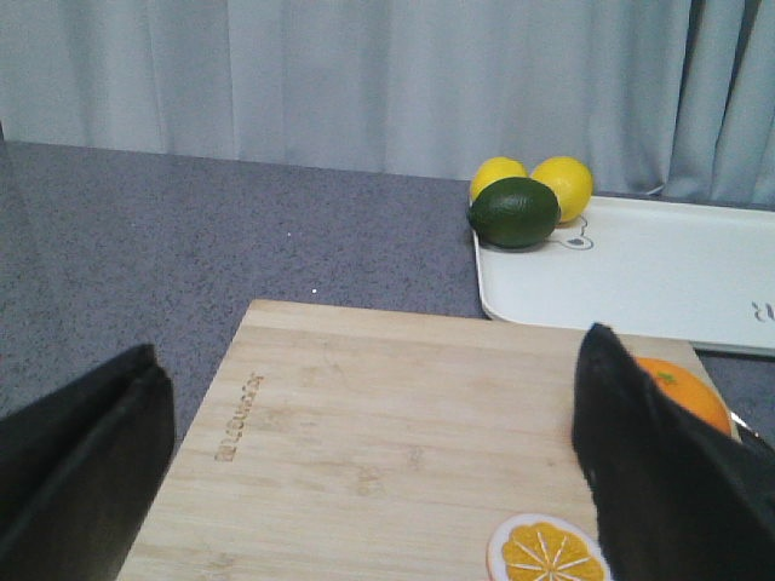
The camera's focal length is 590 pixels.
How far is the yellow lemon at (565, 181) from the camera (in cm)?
62.0
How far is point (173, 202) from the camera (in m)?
0.63
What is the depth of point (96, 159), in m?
0.72
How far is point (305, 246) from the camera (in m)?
0.56
